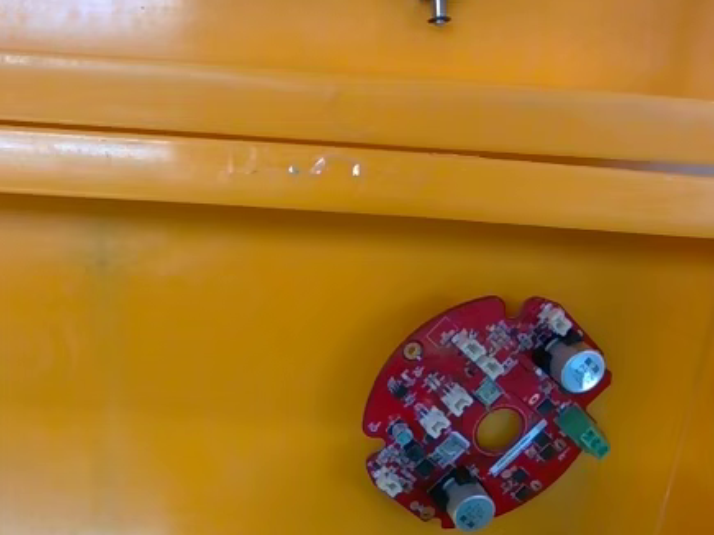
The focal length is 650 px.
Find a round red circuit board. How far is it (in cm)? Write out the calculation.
Position in the image: (432, 404)
Opposite edges: (371, 476), (593, 341)
Span in pixels = sqrt((593 - 371)^2 + (476 - 341)^2) = 260 px
Real span ≈ 9.0 cm
Distance from the camera = focal length * real span / span in pixels = 650 * 9.0 / 260 = 22.5 cm
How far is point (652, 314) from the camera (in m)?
0.235
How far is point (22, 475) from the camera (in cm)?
24.4
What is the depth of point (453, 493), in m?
0.234
